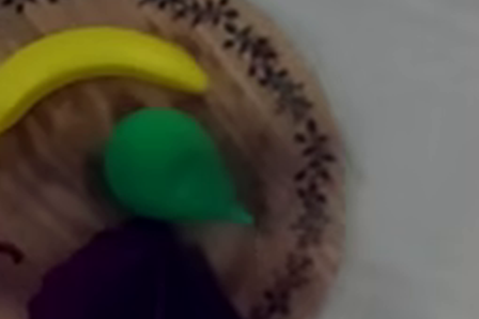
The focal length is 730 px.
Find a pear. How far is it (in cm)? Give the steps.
Location: (164, 164)
Edge pixels: (104, 166), (226, 166)
Size in the image = 226 - 104 = 122 px
Physical size ~ 6.5 cm
Depth = focal length * physical size / size in the image = 730 * 6.5 / 122 = 38.9 cm
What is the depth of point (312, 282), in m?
0.388
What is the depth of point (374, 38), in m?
0.431
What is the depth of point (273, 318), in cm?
38.6
